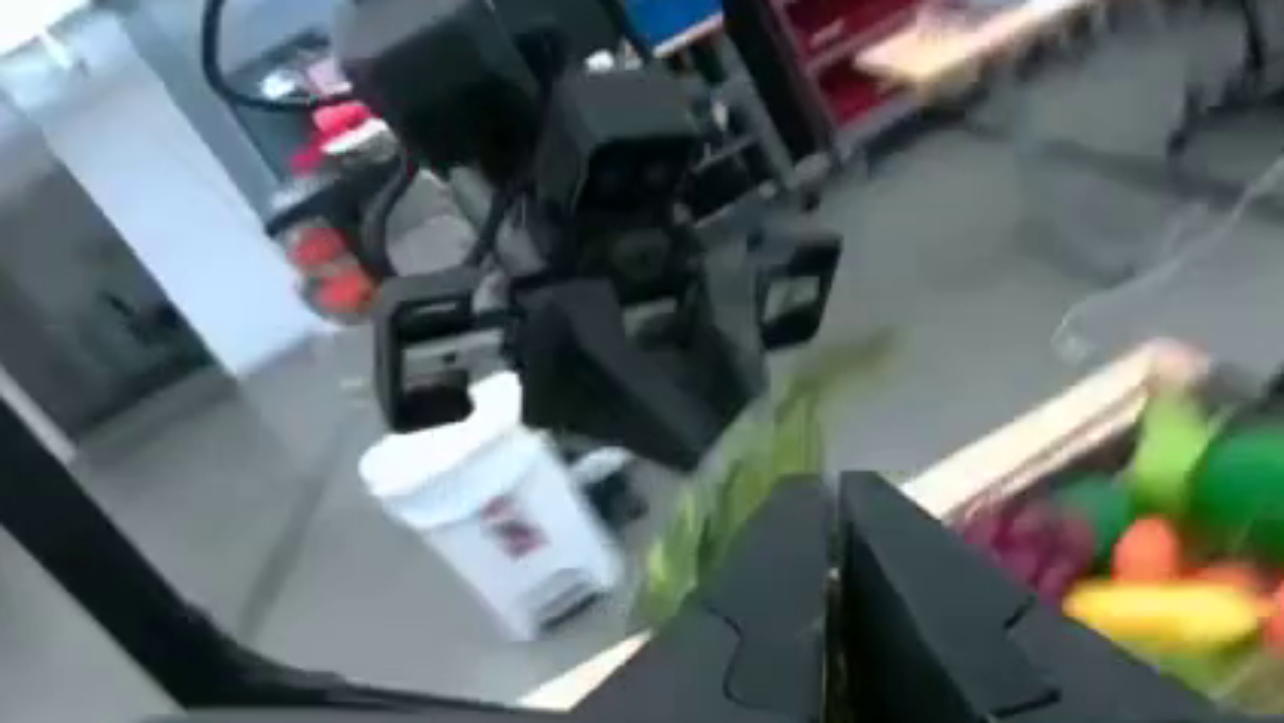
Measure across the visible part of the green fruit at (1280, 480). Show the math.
Actual span ~ 7.2 cm
Endpoints: (1280, 426), (1280, 563)
Span in pixels = 563 - 426 = 137 px
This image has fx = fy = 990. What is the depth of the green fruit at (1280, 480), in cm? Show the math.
Distance from the camera = focal length * actual span / span in pixels = 990 * 7.2 / 137 = 52.0 cm
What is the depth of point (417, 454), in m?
2.385
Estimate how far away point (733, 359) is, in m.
0.354
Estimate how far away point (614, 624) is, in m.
2.391
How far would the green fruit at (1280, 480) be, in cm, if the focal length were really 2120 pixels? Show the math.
Distance from the camera = focal length * actual span / span in pixels = 2120 * 7.2 / 137 = 111.4 cm
